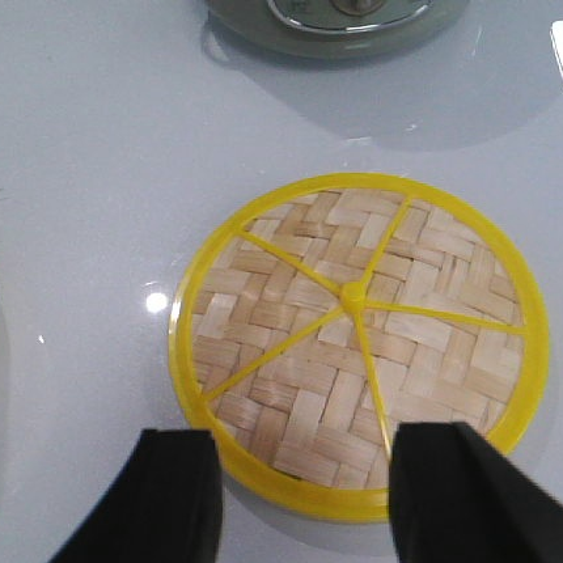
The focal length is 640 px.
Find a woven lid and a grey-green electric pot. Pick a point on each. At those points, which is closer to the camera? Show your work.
Woven lid: at (356, 307), depth ≈ 36.0 cm
Grey-green electric pot: at (321, 29), depth ≈ 45.0 cm
Comparison: 36.0 < 45.0
Closer to the camera: woven lid
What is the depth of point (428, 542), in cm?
8.3
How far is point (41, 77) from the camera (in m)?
0.523
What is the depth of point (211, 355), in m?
0.370
